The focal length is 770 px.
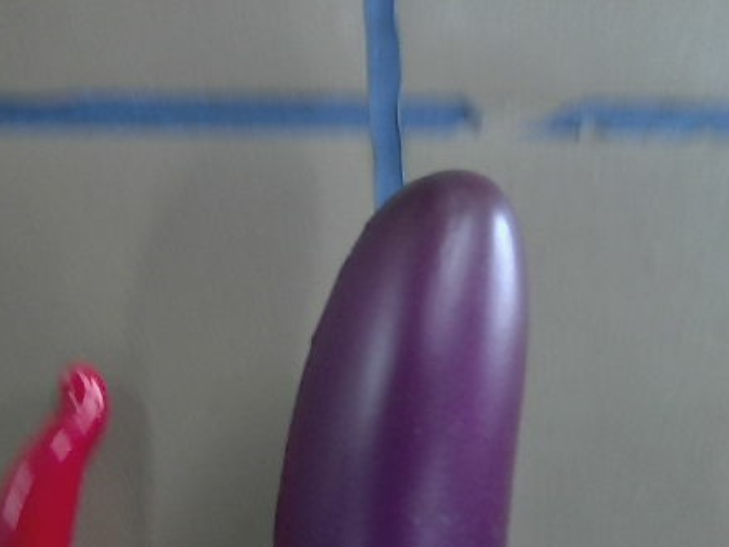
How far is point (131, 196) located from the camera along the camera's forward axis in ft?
0.786

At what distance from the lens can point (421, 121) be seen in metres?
0.252

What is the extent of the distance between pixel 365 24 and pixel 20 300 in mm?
140

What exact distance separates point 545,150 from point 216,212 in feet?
0.355

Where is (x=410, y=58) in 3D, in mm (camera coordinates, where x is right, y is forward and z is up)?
(15, 256, 69)

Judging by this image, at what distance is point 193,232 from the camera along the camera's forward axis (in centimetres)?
24.1

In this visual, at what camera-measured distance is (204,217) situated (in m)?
0.242

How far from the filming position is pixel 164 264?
239 mm

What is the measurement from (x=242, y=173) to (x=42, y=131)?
0.063 metres

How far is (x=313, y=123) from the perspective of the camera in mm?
250

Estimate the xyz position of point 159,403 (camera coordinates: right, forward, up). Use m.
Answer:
(-0.063, 0.232, -0.040)

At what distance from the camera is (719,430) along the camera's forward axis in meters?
0.259

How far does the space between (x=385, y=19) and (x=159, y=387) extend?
13.9cm

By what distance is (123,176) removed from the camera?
240mm

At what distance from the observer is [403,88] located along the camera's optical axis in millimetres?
254

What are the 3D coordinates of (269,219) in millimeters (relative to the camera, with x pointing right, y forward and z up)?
(-30, 245, 17)

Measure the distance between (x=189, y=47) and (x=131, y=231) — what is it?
62 mm
